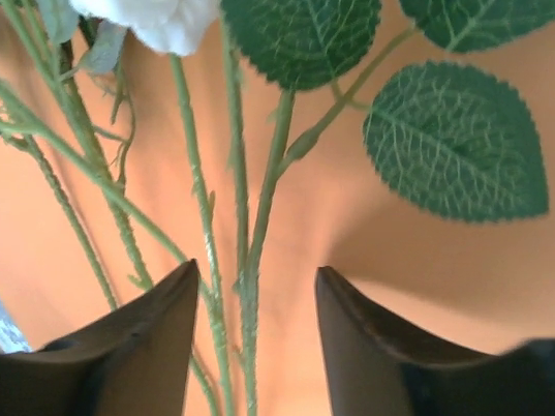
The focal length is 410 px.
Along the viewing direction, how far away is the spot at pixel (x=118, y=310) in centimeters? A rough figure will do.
9
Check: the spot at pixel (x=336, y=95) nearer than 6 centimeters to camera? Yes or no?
no
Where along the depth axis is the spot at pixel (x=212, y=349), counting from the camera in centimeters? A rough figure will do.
22
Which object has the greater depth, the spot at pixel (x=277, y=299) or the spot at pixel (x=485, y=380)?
spot at pixel (x=277, y=299)
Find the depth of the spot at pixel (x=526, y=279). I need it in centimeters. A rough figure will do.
11
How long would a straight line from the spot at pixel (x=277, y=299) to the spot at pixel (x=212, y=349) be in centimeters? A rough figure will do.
7
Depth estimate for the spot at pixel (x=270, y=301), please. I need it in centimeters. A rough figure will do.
18
